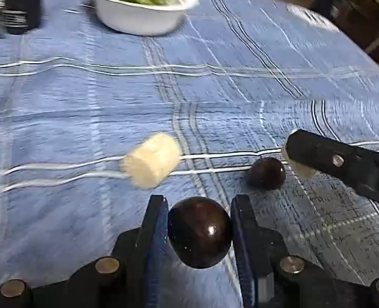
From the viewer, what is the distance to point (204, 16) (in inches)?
17.77

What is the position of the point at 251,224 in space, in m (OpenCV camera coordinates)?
(0.020, 0.023, 0.100)

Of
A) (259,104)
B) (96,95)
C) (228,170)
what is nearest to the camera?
(228,170)

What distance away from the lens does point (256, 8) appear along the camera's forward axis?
1.721 ft

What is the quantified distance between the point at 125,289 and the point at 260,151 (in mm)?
209

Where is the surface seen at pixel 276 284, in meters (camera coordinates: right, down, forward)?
(0.022, 0.034, 0.074)

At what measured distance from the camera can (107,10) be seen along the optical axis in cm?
33.9

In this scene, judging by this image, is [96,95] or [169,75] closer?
[96,95]

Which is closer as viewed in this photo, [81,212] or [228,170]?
[81,212]

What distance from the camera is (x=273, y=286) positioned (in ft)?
0.239

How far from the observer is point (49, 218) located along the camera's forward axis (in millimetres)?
177

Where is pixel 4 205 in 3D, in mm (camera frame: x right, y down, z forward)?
(-117, 35, 174)

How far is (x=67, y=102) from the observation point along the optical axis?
0.824 feet

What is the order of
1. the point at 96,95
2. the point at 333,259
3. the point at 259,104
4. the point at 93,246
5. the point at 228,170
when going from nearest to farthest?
1. the point at 93,246
2. the point at 333,259
3. the point at 228,170
4. the point at 96,95
5. the point at 259,104

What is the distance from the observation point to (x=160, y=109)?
0.897 feet

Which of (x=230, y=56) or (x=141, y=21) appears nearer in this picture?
(x=141, y=21)

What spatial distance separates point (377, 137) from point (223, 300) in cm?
27.5

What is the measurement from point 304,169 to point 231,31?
322mm

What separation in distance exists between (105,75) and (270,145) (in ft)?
0.556

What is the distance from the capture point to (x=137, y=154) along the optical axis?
20.1 centimetres

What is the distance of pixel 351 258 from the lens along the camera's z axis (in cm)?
20.1

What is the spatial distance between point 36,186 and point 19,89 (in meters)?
0.109

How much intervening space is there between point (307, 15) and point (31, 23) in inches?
20.65
